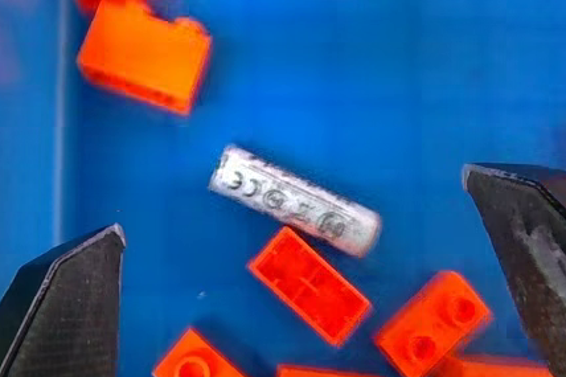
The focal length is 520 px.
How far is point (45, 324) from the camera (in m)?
0.07
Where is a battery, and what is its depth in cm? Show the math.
Position in the image: (294, 201)
Opposite edges: (218, 166), (375, 239)
Size in pixels = sqrt((375 - 218)**2 + (239 - 166)**2) = 173 px
Actual size ~ 4.8 cm
Distance from the camera = focal length * actual size / size in pixels = 520 * 4.8 / 173 = 14.4 cm
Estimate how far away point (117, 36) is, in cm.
14.1
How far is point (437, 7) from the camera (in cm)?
16.7
